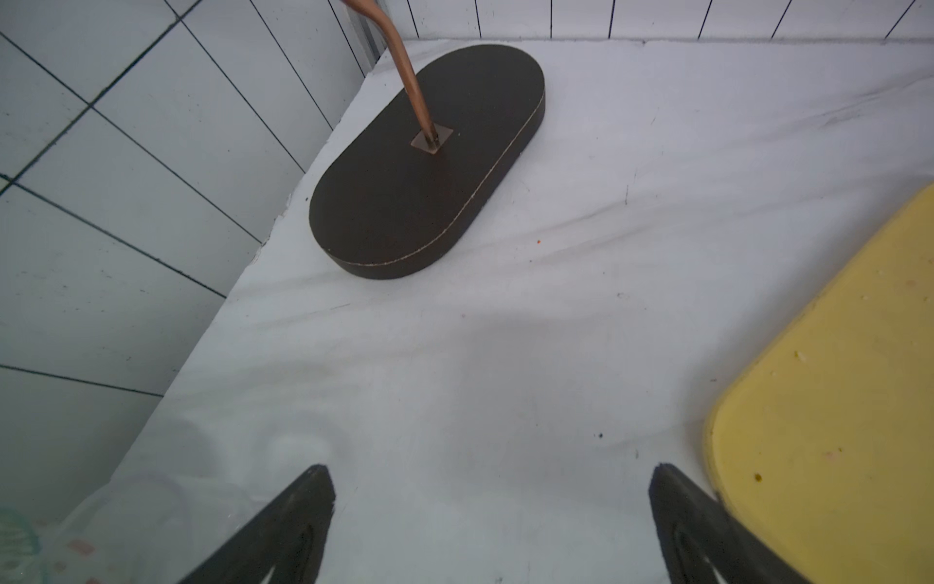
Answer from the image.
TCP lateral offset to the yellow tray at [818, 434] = 0.144m right
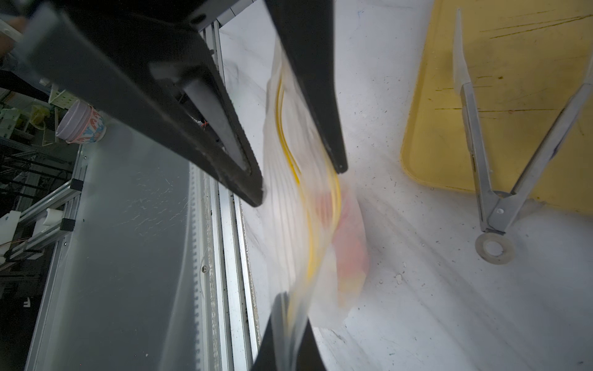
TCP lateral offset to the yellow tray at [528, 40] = 0.274m right
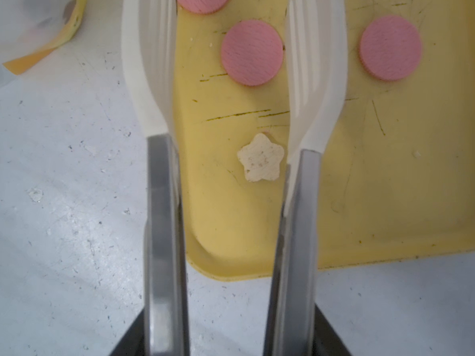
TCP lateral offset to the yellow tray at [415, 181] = 0.126m right
